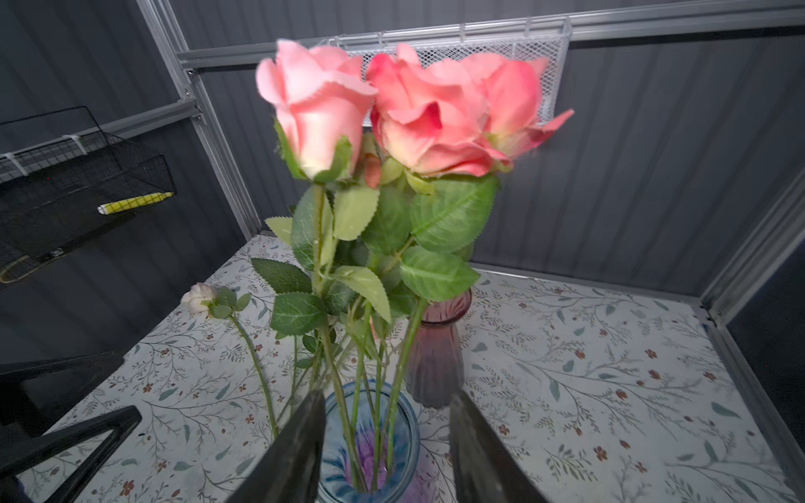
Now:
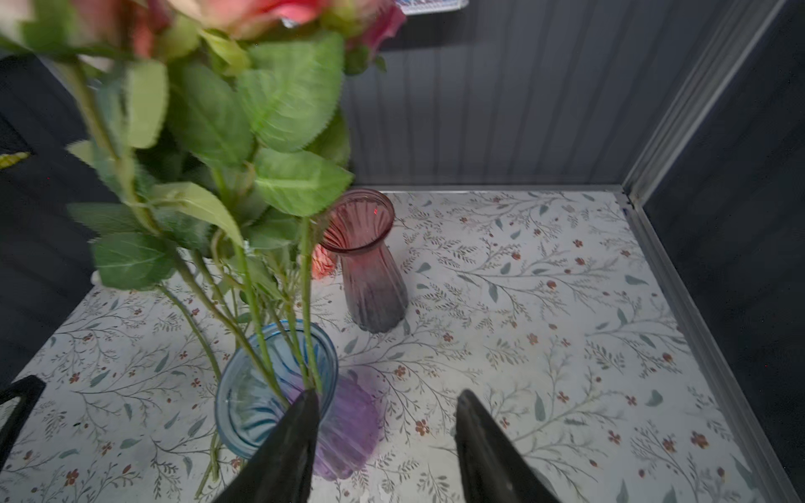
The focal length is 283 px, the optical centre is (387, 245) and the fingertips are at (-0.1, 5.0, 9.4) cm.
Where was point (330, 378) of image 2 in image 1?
[408, 453]
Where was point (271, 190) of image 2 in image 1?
[413, 277]
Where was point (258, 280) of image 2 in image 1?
[367, 341]
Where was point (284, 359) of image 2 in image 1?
[361, 417]
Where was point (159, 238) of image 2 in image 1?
[319, 299]
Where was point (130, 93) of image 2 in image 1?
[345, 203]
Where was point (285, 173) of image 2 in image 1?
[428, 267]
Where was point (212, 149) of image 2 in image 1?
[378, 240]
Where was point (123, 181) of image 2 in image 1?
[320, 259]
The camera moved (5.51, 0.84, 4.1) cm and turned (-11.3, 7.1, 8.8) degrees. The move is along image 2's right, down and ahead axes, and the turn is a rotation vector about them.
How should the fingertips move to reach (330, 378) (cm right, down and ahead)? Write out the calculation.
Same point in image 1: (408, 453)
Lens distortion: small
With the camera's turn undone = (408, 453) rotated by (11.3, -7.1, -8.8) degrees = (396, 374)
Shift in x = 396 − 330 = 66 px
Pixels from centre = 396 − 387 = 9 px
Depth = (focal length × move right − pixels from centre × move ahead) / shift = (283 × 5.51 − 9 × 4.1) / 66 = (1559.33 − 36.9) / 66 = 1522.43 / 66 = 23.1 cm
Right of the camera ≈ -4.7 cm
Down from the camera ≈ 10.2 cm
From the fingertips = (right, down, depth) − fingertips = (-4.7, 10.2, 23.1) − (-0.1, 5.0, 9.4) = (-4.6, 5.2, 13.7) cm
Between the fingers? no
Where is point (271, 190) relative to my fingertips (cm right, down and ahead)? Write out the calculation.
Same point in image 1: (413, 277)
Lens distortion: small
With the camera's turn undone = (413, 277) rotated by (11.3, -7.1, -8.8) degrees = (378, 219)
Shift in x = 378 − 271 = 107 px
Pixels from centre = 378 − 387 = -9 px
Depth = (focal length × move right − pixels from centre × move ahead) / shift = (283 × 5.51 − (-9) × 4.1) / 107 = (1559.33 − (-36.9)) / 107 = 1596.23 / 107 = 14.9 cm
Right of the camera ≈ -6.2 cm
Down from the camera ≈ -2.7 cm
From the fingertips = (right, down, depth) − fingertips = (-6.2, -2.7, 14.9) − (-0.1, 5.0, 9.4) = (-6.1, -7.7, 5.5) cm
Between the fingers? no
